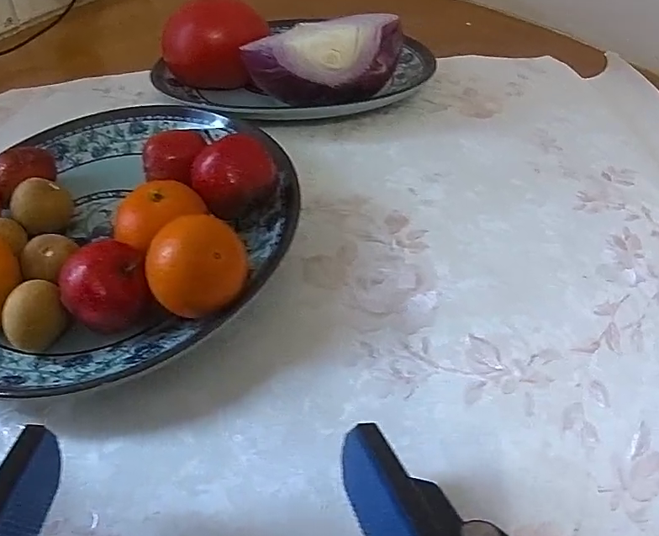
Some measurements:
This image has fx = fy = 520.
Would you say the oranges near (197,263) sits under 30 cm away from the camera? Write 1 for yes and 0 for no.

1

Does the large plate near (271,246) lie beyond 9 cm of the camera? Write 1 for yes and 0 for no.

1

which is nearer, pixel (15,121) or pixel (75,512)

pixel (75,512)

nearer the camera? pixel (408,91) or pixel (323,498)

pixel (323,498)

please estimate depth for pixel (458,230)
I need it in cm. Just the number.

20.9

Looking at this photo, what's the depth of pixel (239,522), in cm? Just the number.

12.5

